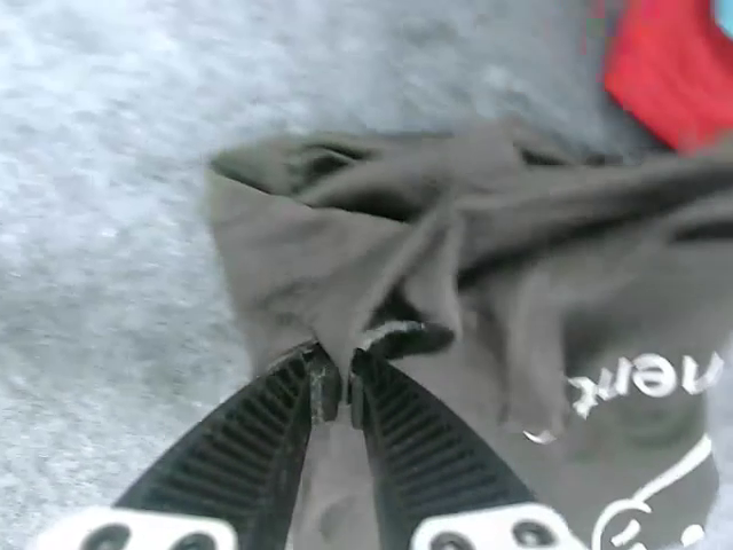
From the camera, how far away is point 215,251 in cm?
16.3

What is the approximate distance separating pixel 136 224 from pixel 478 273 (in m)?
0.105

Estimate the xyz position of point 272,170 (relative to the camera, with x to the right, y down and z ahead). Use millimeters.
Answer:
(-29, -29, 143)

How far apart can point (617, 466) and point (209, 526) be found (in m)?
0.137

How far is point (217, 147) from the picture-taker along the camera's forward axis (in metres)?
0.152

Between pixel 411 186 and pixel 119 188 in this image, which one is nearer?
pixel 411 186

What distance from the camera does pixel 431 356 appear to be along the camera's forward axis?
151mm

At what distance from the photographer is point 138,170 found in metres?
0.154

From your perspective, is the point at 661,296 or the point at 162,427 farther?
the point at 162,427

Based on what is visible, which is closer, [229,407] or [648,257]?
[229,407]

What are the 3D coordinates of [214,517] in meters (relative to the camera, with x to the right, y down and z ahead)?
(-0.024, 0.036, 0.078)

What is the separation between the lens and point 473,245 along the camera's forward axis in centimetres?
13.8

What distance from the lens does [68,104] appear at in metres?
0.146

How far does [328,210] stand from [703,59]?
10.2cm

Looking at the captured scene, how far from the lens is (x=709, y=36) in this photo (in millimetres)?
127

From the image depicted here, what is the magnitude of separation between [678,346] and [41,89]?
19.3 cm

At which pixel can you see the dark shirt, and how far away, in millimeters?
(345, 253), 140 millimeters

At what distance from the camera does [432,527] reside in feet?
0.249
